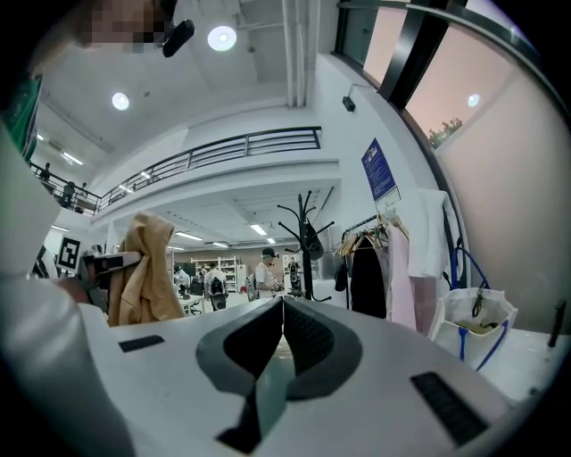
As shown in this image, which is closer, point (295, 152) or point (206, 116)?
point (295, 152)

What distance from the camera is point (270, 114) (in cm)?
256.7

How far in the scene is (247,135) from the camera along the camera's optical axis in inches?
89.38

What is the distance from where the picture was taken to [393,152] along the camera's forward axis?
27.94 inches

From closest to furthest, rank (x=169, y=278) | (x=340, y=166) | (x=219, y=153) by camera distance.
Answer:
(x=169, y=278) → (x=340, y=166) → (x=219, y=153)

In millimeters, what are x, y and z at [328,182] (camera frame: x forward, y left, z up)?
(1869, -639, 701)

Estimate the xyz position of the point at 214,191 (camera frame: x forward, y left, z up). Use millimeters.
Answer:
(1842, 1058, 580)

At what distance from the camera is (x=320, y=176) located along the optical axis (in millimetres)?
1786

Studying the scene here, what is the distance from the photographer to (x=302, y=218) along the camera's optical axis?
894 millimetres

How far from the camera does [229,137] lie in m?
2.41

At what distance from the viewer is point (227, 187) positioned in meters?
1.84

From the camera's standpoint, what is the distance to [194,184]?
6.207 feet

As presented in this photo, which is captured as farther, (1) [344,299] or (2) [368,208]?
(1) [344,299]

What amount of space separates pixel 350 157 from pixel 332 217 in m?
1.16

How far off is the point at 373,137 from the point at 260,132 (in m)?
2.17

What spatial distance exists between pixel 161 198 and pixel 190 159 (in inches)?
39.62

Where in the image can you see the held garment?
(143,272)

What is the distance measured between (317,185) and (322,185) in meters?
0.08
